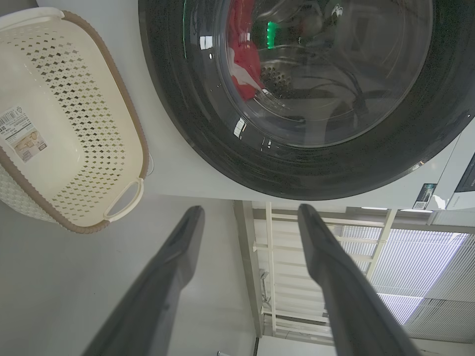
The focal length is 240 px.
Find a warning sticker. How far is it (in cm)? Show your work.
Location: (11, 124)
Endpoints: (4, 113), (35, 154)
Span in the image = √((35 - 4)² + (154 - 113)²) = 51 px
Physical span ≈ 7.9 cm
Depth = focal length × physical span / span in the image = 240 × 7.9 / 51 = 37.2 cm
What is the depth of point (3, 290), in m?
0.371
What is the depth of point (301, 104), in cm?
45.8
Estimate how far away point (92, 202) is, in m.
0.438
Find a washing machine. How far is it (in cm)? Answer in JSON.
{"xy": [348, 103], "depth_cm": 41.9}
